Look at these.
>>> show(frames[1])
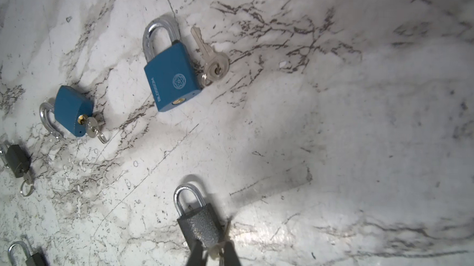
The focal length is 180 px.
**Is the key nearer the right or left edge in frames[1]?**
left

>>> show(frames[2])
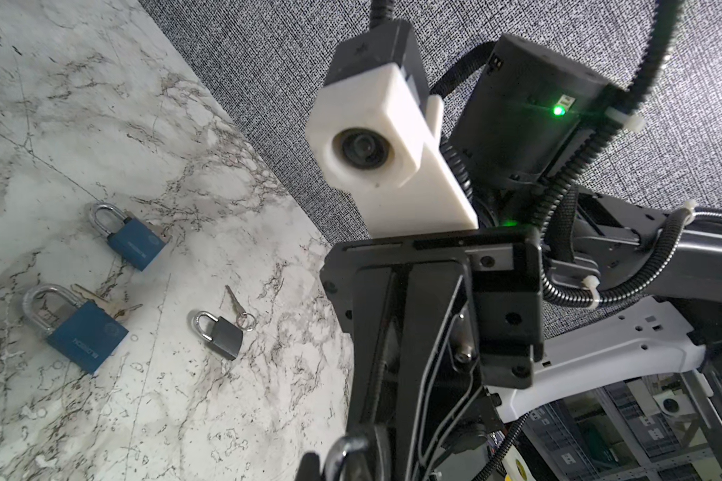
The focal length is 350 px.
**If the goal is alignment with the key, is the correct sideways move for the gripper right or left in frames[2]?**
left

